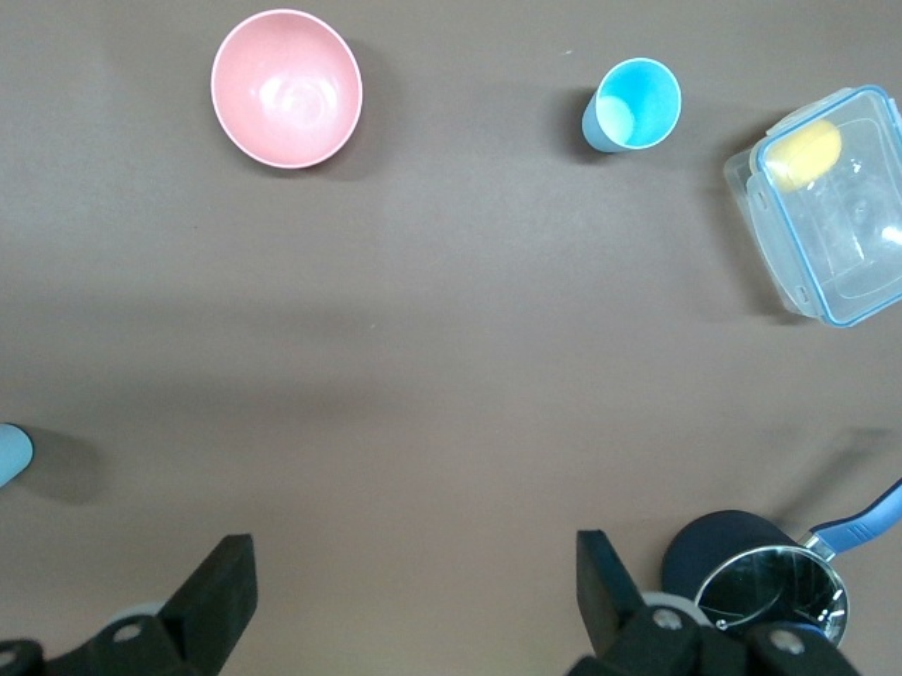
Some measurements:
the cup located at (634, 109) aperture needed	82 mm
